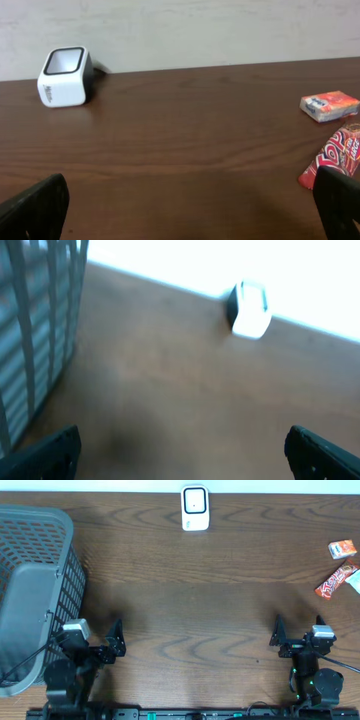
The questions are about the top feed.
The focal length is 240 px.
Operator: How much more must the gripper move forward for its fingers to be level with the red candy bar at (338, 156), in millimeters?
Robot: 180 millimeters in the pointing direction.
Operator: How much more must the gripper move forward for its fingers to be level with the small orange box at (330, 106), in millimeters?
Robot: 275 millimeters in the pointing direction.
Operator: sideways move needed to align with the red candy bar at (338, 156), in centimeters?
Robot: Probably 19.3 centimeters to the right.
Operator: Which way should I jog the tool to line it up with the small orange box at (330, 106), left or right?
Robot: Right for the small orange box at (330, 106).
